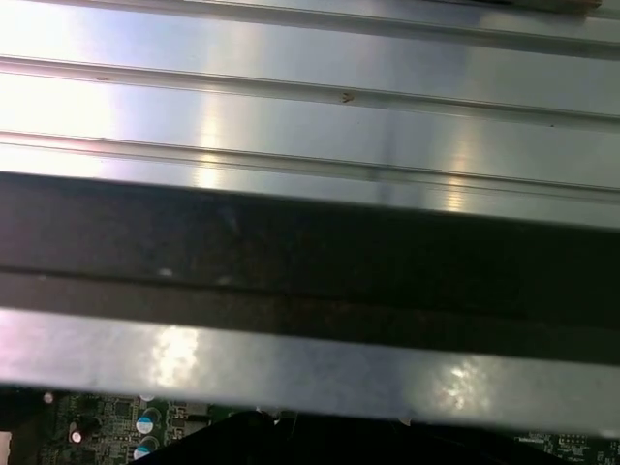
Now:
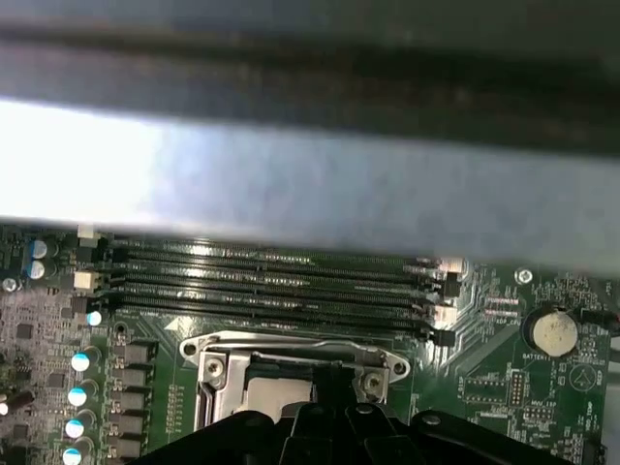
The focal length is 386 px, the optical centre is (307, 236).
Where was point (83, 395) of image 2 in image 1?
[150, 424]
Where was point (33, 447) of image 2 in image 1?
out of view
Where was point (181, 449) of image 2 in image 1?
on the gripper
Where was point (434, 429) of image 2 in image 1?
on the gripper
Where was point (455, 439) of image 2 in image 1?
on the gripper
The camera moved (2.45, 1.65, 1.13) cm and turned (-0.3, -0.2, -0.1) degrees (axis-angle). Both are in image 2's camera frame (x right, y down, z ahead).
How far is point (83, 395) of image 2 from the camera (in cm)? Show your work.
Same point in image 1: (150, 424)
Lens distortion: small
Corrected for the turn = (150, 424) rotated by (0.3, 0.2, 0.1) degrees = (152, 421)
Parallax in x = 152 − 83 = 69 px
Pixels from centre = 152 − 307 = -155 px
Depth = (focal length × move right − pixels from centre × move ahead) / parallax = (386 × 2.45 − (-155) × 1.13) / 69 = (945.7 − (-175.15)) / 69 = 1120.85 / 69 = 16.2 cm
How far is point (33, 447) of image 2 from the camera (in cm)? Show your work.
Same point in image 1: out of view, so can't triangulate
Depth by eye ≈ 17.1 cm
